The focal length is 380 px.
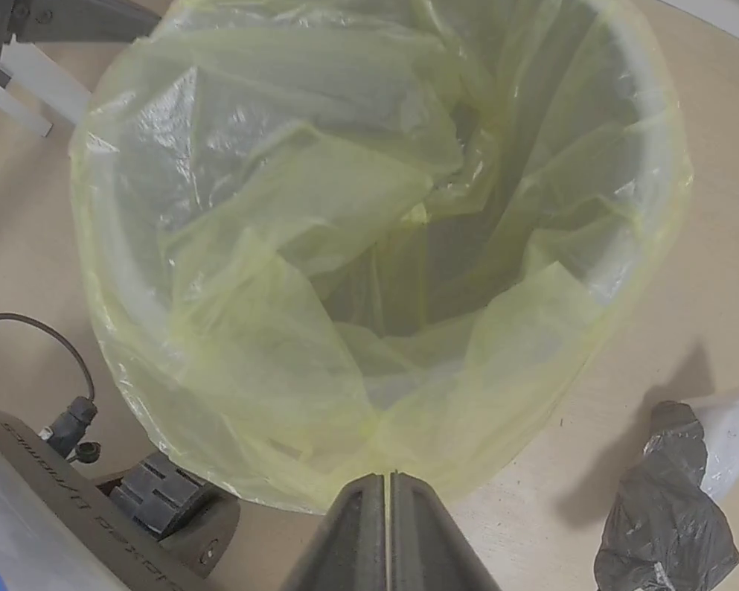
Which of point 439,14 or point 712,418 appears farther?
point 712,418

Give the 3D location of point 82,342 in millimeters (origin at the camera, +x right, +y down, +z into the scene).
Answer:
(-348, 60, 404)

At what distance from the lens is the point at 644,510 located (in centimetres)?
22.2

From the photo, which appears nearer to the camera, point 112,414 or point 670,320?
point 670,320

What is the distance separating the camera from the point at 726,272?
30.2 cm

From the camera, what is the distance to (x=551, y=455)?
30.4 cm

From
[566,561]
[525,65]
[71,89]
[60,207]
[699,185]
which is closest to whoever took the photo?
[525,65]

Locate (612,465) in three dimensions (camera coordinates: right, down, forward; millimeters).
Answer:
(215, 153, 293)

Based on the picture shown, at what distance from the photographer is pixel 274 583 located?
321 mm

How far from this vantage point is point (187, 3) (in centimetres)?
14.1

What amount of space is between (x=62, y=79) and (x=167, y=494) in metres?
0.316

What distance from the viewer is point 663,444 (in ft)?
0.832

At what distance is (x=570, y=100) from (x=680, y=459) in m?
0.279

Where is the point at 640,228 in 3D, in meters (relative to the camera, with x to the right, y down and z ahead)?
(0.080, -0.019, 0.098)

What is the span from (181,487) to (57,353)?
31.2 cm

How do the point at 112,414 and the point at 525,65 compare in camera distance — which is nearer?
the point at 525,65

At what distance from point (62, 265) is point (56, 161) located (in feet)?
0.600

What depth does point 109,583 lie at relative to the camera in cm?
13.2

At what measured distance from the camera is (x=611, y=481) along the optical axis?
0.290 m

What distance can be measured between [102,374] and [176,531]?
9.80 inches

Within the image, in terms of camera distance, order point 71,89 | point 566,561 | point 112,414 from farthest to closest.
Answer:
point 112,414 > point 566,561 > point 71,89

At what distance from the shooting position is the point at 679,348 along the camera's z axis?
0.300 m

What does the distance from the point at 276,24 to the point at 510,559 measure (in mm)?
422
